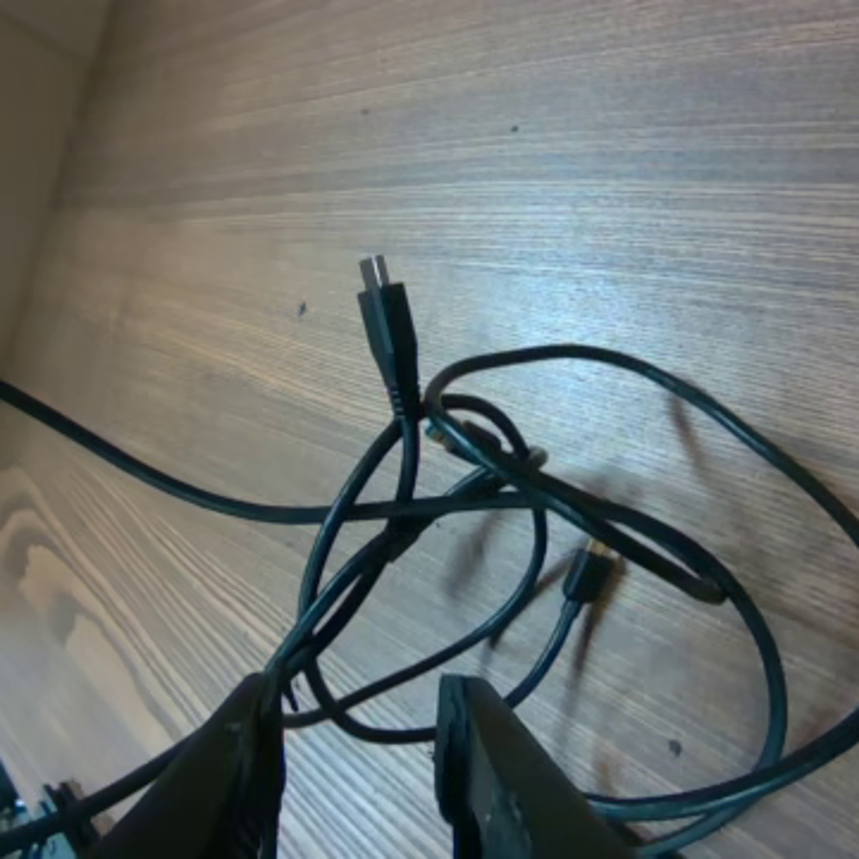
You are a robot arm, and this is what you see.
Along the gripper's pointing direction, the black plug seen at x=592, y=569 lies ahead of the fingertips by 20 cm.
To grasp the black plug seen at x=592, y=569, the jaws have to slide right.
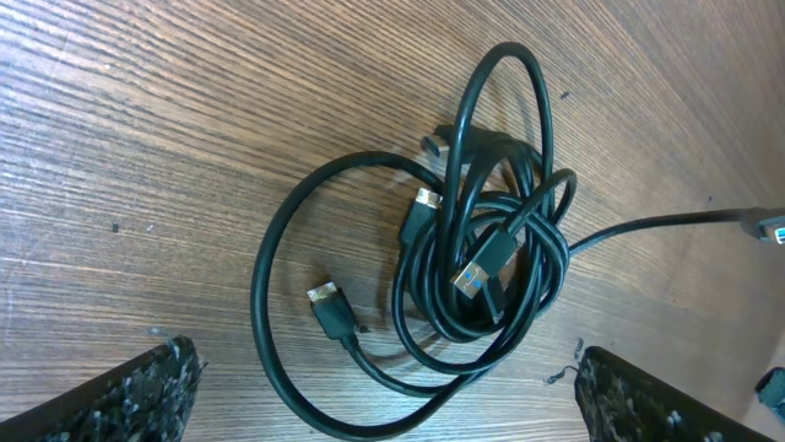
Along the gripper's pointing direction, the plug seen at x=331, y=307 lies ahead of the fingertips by 7 cm.
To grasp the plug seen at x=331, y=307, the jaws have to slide left.
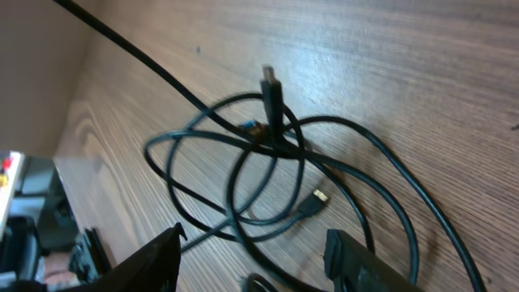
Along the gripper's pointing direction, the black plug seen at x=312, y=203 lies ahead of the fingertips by 12 cm.
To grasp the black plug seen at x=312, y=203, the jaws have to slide right.
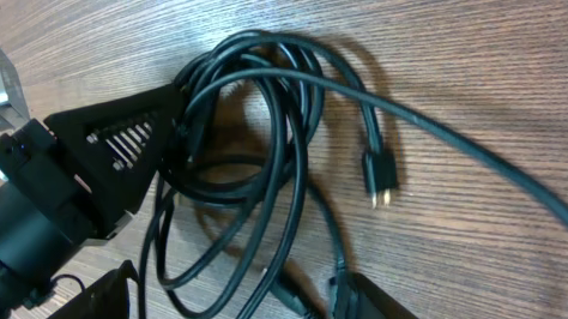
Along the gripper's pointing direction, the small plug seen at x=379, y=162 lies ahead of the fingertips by 9 cm.
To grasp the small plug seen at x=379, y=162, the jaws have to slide right.
